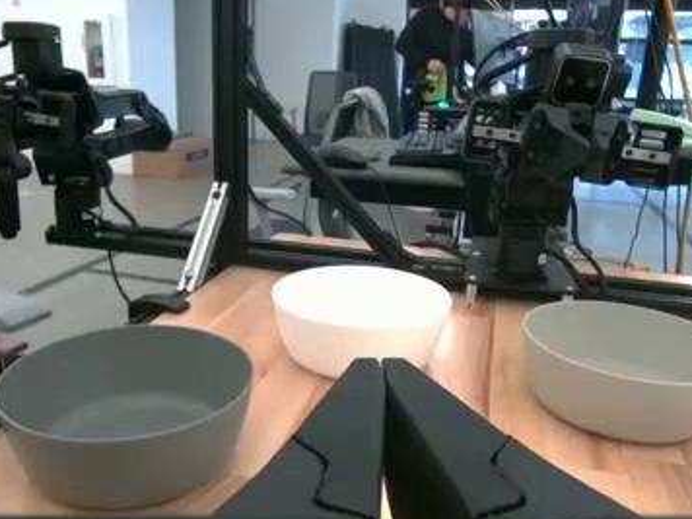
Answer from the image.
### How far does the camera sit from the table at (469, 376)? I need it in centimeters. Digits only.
52.9

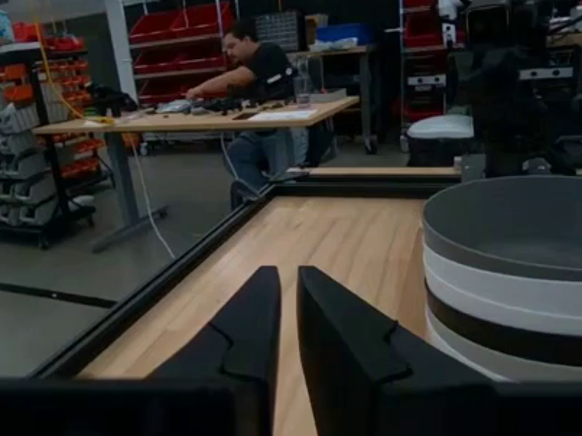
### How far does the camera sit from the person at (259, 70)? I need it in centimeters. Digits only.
264.2

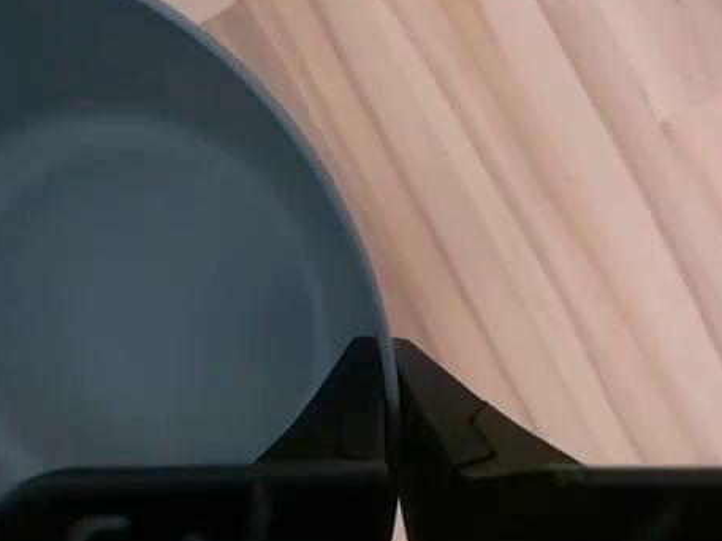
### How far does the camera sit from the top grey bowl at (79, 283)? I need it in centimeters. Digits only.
14.5

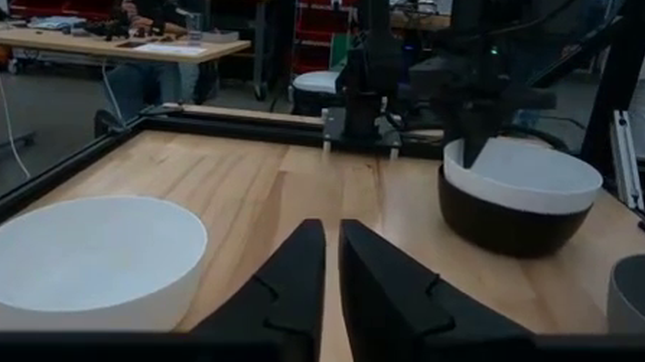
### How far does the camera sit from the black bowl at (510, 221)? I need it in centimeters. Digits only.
47.6

